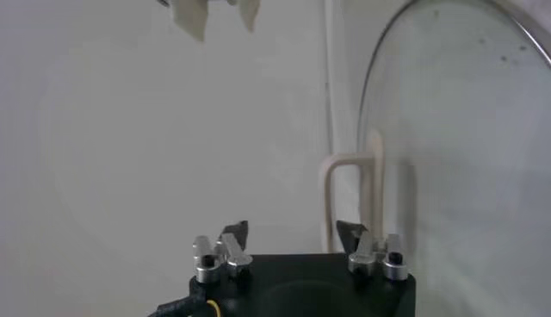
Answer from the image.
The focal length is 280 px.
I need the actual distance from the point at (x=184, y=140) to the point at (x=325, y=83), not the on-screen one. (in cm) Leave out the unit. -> 31.5
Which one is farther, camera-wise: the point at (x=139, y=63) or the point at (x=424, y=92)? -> point at (x=139, y=63)
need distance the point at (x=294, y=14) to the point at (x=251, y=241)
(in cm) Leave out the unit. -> 48.0
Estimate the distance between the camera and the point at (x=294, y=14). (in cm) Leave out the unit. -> 56.3
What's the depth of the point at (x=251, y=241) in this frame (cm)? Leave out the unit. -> 61.8
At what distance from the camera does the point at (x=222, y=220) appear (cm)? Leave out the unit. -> 61.5
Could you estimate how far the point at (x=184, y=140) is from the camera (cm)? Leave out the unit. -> 59.6
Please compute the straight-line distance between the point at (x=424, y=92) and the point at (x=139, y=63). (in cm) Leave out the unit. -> 56.4
